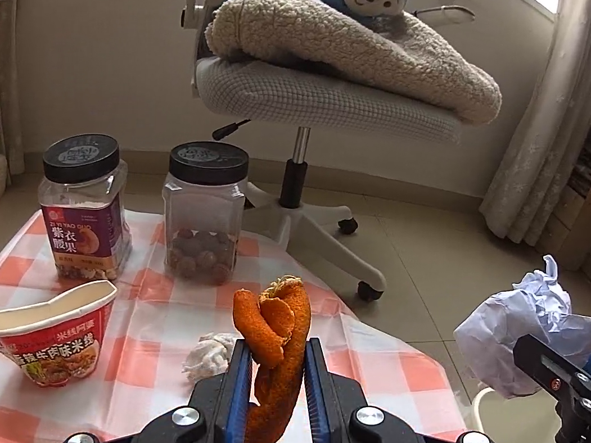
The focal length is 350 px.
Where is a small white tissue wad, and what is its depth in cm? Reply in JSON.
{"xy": [209, 356], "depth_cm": 31.5}
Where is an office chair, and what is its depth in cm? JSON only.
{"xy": [313, 91], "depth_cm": 42.3}
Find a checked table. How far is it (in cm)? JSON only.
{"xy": [4, 434], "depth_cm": 22.5}
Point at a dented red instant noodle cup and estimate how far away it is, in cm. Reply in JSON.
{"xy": [52, 335], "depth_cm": 24.9}
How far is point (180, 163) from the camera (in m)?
0.355
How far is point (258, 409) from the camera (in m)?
0.109
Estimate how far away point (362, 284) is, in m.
0.858
